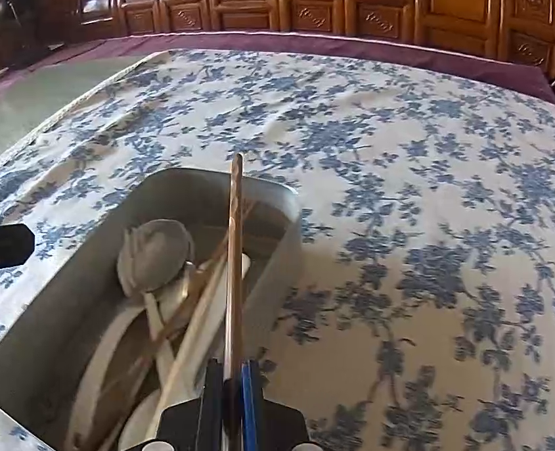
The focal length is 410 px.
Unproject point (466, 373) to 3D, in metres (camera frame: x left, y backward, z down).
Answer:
(-0.117, -0.215, 0.085)

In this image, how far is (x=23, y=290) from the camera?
280 mm

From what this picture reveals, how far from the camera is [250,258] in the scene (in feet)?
0.944

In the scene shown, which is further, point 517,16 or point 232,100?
point 517,16

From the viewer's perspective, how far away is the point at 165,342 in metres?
0.227

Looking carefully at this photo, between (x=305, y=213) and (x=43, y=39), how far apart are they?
1.896 metres

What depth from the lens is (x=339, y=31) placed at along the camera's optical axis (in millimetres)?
1194

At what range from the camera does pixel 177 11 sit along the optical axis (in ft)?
4.463

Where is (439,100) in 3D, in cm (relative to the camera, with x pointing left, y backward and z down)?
(-22.5, -50.9, -17.5)

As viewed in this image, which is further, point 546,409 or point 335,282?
point 335,282

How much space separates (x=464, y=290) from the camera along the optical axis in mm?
264

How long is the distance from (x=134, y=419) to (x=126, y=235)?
136mm

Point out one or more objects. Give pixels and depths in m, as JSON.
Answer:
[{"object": "wooden chopstick", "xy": [234, 258], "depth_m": 0.152}, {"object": "tray", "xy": [16, 376], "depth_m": 0.186}]

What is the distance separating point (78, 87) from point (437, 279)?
0.685 metres

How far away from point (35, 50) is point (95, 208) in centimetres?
163.9

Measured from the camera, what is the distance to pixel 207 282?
250 millimetres

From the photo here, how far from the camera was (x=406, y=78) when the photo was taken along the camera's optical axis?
569 millimetres

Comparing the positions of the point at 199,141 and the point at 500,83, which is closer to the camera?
the point at 199,141
